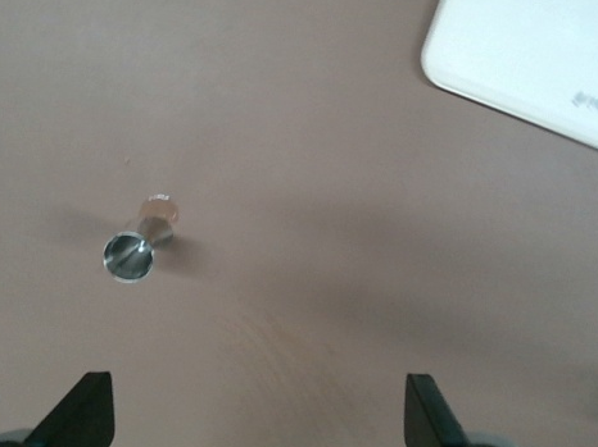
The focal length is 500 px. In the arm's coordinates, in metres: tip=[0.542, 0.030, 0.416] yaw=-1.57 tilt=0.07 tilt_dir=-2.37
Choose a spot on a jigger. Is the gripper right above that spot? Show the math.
Jigger: pixel (135, 247)
Spot straight below the gripper: (263, 218)
Offset right in the picture ≈ -0.122 m
Offset up in the picture ≈ -0.009 m
Picture right, in the arm's axes = (cos(yaw), sin(yaw)) = (cos(-1.57), sin(-1.57)) = (0.001, -1.000)
Picture up, in the arm's axes = (-sin(yaw), cos(yaw)) = (1.000, 0.001)
Move = offset right × picture right + offset up × picture up = -0.122 × (0.001, -1.000) + (-0.009) × (1.000, 0.001) = (-0.009, 0.122) m
Goal = tip + move = (0.542, 0.030) + (-0.009, 0.122) = (0.533, 0.152) m
Distance to move = √((-0.009)² + 0.122²) = 0.122 m
Lined up (within 0.02 m)? 0.122 ≥ 0.02, so no
